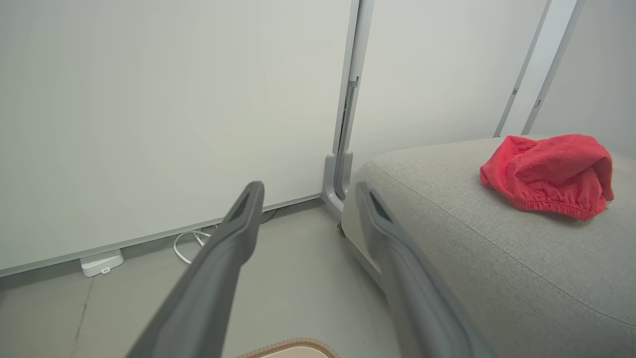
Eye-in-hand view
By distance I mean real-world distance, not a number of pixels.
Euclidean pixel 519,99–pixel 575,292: 1.39 m.
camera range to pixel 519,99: 1.29 m.
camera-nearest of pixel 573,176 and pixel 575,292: Pixel 575,292.
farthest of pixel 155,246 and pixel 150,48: Pixel 155,246.
